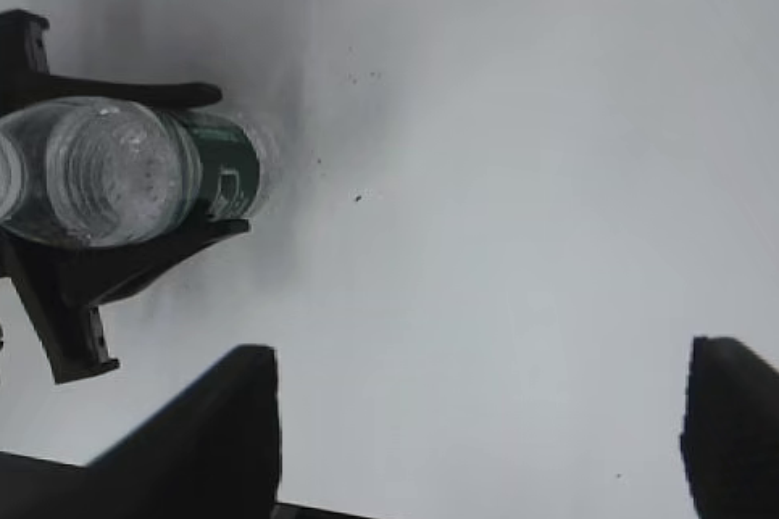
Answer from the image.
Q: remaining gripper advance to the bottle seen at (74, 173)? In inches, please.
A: 6.2 inches.
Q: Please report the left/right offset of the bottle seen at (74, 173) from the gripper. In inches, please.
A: 5.3 inches left.
